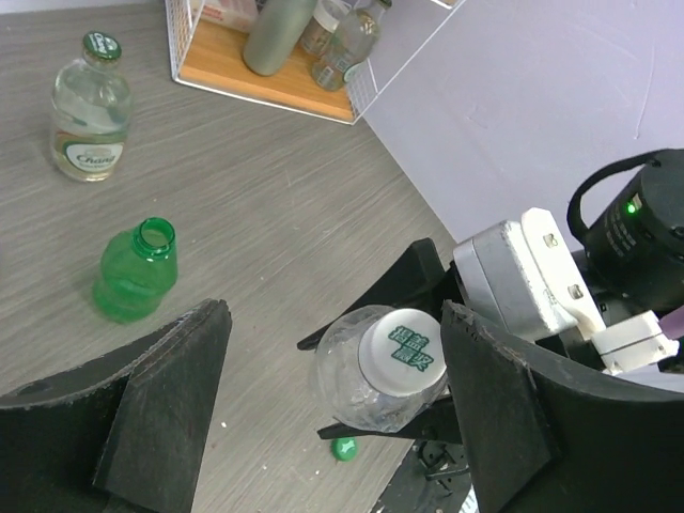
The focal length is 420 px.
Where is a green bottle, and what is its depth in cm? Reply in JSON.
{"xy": [139, 264], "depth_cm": 31.5}
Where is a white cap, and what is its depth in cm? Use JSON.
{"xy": [402, 363], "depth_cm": 15.0}
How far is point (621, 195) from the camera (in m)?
0.189
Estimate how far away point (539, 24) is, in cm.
57.5
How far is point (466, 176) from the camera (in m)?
0.742
